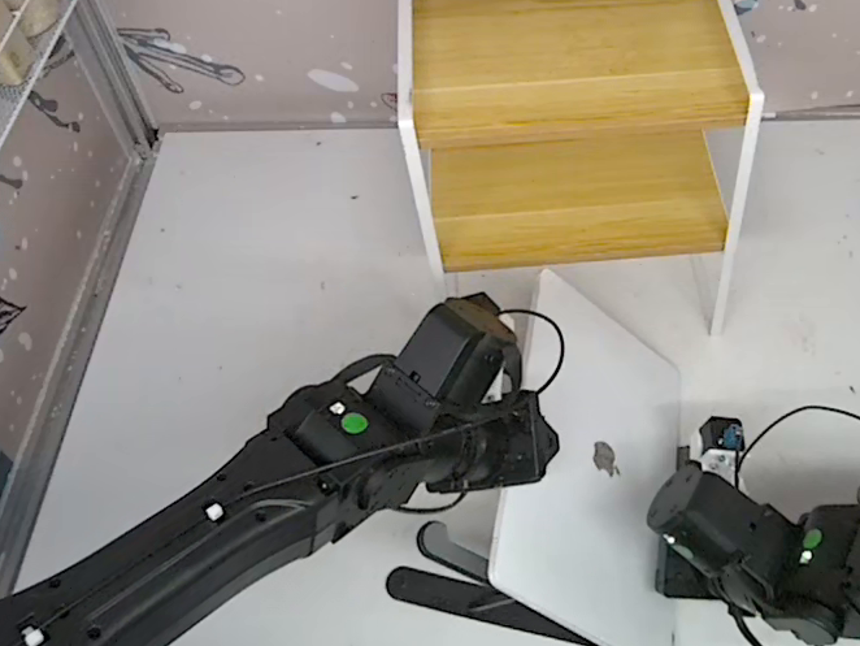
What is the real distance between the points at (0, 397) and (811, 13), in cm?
102.9
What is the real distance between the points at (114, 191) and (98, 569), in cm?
86.9
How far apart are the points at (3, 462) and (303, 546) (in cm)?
61.5
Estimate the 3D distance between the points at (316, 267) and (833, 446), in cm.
60.6
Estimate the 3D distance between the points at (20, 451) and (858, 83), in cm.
109.8
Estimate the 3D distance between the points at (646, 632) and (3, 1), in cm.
77.2
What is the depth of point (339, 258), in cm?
111.1
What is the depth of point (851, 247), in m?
1.111
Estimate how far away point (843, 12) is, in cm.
119.2
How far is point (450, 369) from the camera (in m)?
0.601
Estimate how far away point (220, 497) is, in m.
0.505
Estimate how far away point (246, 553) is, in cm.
49.7
